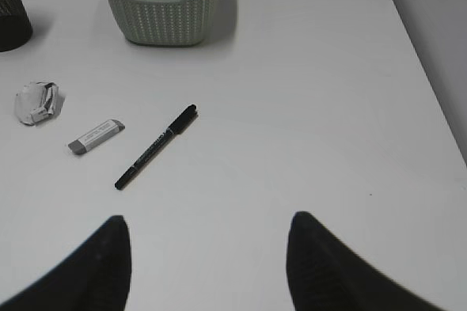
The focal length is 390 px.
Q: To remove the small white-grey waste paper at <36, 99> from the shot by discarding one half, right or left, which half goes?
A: left
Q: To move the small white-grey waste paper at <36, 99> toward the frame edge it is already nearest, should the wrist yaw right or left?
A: right
